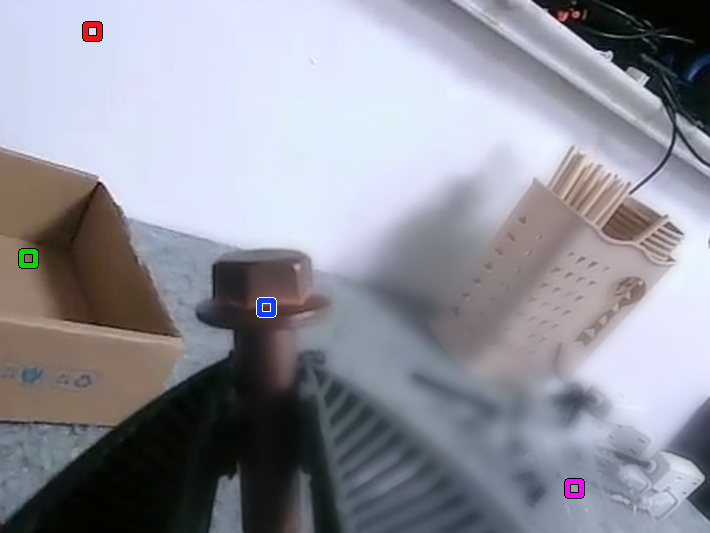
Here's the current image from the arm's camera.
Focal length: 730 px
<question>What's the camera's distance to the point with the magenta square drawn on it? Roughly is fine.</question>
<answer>~58cm</answer>
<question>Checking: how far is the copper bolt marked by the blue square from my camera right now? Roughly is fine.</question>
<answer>~11cm</answer>
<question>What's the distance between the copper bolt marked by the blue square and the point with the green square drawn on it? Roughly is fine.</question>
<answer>~33cm</answer>
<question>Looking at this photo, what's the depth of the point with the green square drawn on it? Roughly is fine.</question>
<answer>~40cm</answer>
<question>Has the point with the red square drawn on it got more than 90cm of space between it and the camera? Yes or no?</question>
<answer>No</answer>
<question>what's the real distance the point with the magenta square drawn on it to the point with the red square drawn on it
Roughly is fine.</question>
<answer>~47cm</answer>
